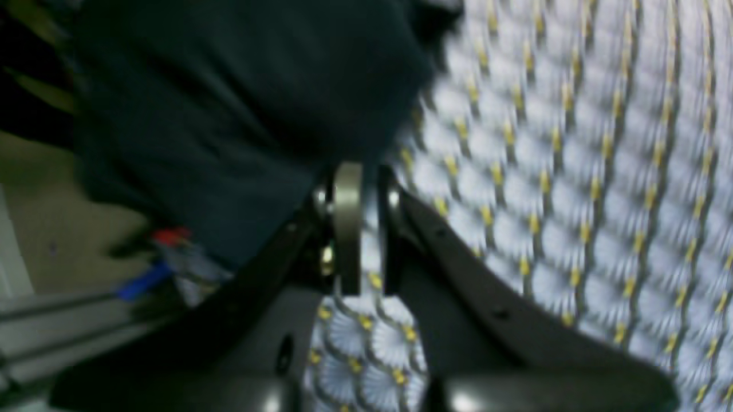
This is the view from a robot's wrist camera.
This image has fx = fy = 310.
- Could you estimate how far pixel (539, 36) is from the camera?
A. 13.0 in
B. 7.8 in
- B.
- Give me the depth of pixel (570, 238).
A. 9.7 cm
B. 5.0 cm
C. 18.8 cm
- C.
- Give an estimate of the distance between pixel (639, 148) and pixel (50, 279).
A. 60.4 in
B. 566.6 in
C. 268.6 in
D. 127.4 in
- A.
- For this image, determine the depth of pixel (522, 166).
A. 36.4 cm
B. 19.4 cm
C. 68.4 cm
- B.
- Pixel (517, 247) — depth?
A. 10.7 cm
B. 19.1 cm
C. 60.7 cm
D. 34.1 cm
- B.
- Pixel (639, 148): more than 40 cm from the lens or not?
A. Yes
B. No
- B.
